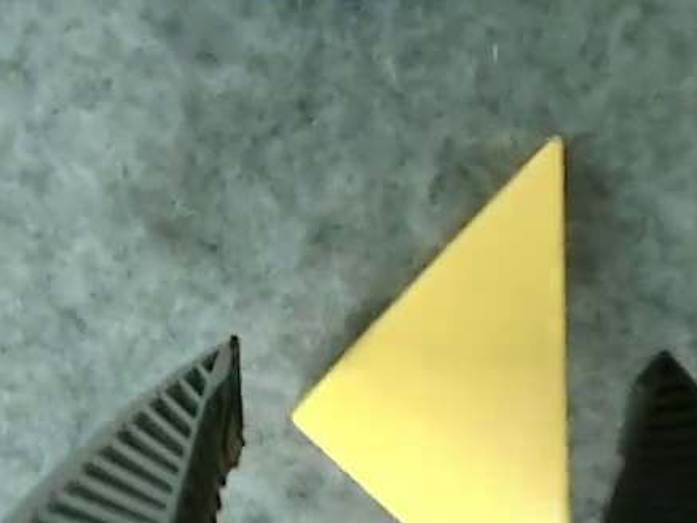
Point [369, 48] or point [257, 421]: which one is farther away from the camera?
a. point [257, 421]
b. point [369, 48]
a. point [257, 421]
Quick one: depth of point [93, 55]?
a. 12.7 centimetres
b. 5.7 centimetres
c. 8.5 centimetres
a. 12.7 centimetres
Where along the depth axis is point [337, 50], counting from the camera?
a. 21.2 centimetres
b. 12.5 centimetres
b. 12.5 centimetres
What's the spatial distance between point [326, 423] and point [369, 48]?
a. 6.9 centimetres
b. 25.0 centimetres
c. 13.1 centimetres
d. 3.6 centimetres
a. 6.9 centimetres
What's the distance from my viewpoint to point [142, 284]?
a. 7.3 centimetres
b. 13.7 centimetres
b. 13.7 centimetres
